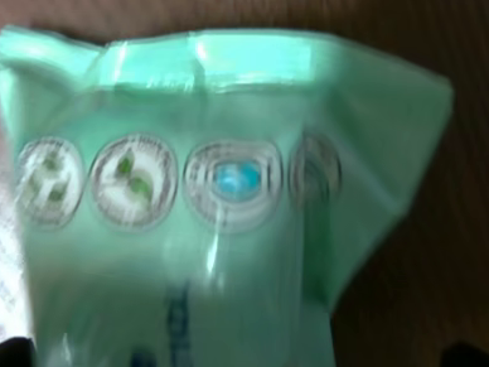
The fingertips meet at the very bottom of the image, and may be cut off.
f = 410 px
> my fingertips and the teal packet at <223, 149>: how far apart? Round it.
2 in
